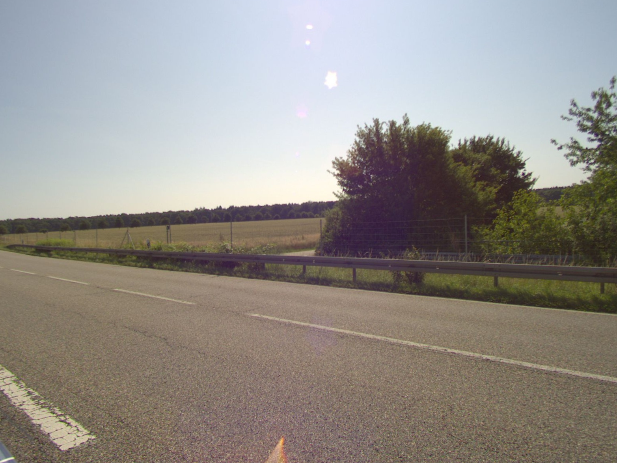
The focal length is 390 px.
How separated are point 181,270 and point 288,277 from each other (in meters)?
6.01

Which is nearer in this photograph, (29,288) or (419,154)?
(29,288)

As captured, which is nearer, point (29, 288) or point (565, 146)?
point (29, 288)

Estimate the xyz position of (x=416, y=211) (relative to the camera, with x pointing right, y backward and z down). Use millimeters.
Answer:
(5603, -20928, -989)

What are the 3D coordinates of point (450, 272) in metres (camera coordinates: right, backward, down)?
(3.49, -9.91, 0.98)

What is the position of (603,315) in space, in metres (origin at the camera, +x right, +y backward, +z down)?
(5.29, -7.40, 1.46)

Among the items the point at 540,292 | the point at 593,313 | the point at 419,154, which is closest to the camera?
the point at 593,313

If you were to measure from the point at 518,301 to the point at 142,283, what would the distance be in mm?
10791

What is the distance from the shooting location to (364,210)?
2084 cm

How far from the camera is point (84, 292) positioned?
11.1m

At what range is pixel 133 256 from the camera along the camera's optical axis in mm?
20699

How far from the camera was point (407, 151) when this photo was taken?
67.4ft

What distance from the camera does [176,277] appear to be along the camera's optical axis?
48.5ft

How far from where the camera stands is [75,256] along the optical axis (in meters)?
27.3

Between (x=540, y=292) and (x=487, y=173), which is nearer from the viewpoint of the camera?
(x=540, y=292)

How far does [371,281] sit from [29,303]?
8611mm

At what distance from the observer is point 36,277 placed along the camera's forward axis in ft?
50.7

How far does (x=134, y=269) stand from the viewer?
18800mm

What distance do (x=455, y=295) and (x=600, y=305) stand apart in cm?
263

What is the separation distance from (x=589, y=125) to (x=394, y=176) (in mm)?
7843

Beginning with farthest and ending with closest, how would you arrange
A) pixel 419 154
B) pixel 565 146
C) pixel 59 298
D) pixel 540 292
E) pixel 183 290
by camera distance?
pixel 419 154 > pixel 565 146 > pixel 183 290 > pixel 59 298 > pixel 540 292

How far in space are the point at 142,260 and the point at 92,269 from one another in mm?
2395

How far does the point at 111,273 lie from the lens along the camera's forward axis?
16985 millimetres
